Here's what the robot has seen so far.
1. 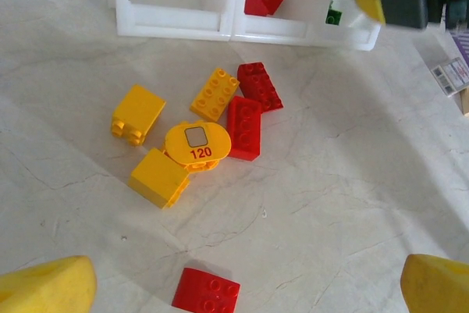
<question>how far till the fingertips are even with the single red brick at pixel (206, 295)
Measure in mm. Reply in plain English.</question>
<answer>Close to 107 millimetres.</answer>
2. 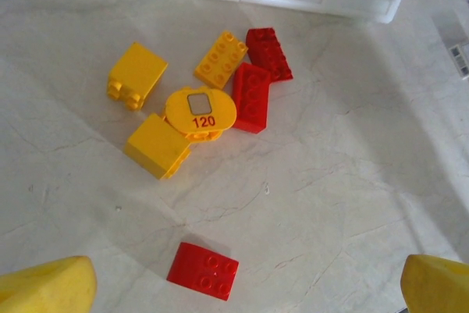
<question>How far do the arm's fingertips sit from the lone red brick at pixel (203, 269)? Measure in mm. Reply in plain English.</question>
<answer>It measures 159 millimetres.</answer>
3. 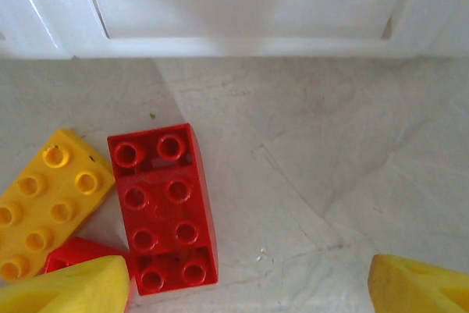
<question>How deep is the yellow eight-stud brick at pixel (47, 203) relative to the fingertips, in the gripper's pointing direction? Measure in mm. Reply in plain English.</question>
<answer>Around 35 millimetres to go.</answer>
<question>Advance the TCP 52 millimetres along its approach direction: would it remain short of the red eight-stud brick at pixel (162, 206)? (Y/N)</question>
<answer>N</answer>
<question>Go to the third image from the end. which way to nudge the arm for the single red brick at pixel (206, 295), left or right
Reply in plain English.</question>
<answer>Left, no doubt.</answer>
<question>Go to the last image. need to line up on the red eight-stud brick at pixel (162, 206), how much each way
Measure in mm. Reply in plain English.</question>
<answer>32 millimetres left and 4 millimetres up, roughly.</answer>
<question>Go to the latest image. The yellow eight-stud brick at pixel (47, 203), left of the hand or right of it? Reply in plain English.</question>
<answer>Going by the photo, left.</answer>
